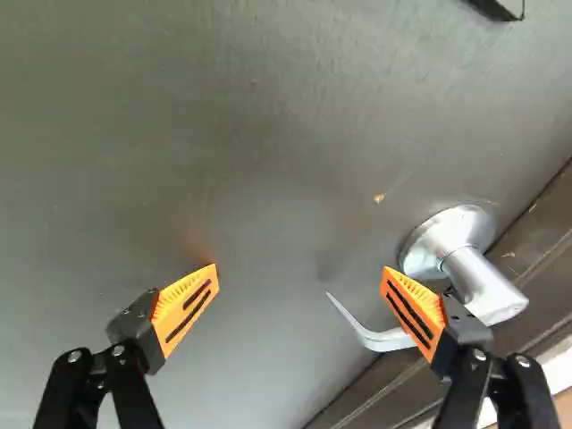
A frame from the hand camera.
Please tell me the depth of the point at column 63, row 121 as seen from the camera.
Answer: About 103 mm
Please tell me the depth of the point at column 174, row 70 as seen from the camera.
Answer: About 104 mm
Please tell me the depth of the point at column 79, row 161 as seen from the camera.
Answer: About 113 mm
